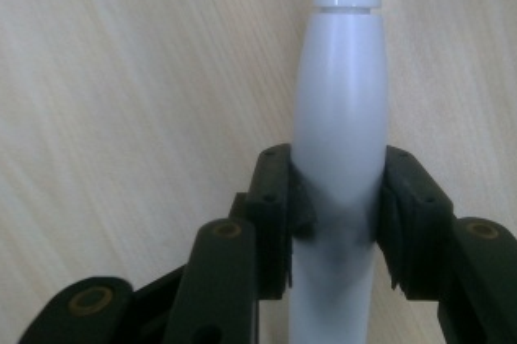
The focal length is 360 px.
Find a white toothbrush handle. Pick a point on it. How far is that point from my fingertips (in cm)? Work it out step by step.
Where the fingertips would meet: pixel (327, 168), depth ~ 11.2 cm
White toothbrush handle: pixel (340, 141), depth ~ 8.2 cm
Forward = object depth - fingertip depth = 8.2 - 11.2 = -3.0 cm
Right of the fingertips ~ 0.1 cm
Down from the fingertips ~ -0.8 cm
Straight-line distance = sqrt(forward**2 + right**2 + down**2) = sqrt((-3.0)**2 + 0.1**2 + (-0.8)**2) = 3.1 cm
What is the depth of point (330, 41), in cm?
8.1
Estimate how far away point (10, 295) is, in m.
0.144
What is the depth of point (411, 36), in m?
0.126
